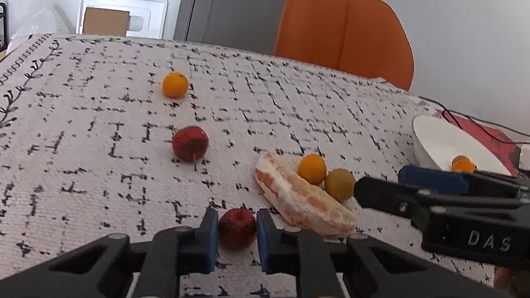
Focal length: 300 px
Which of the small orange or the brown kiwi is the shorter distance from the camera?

The brown kiwi.

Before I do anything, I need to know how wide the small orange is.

Just about 2.6 centimeters.

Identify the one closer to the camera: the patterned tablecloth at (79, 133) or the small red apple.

The small red apple is nearer.

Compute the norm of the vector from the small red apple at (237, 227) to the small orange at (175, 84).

It's about 16.6 centimeters.

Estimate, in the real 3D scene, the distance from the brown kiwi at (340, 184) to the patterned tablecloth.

Best guess: 20.2 centimeters.

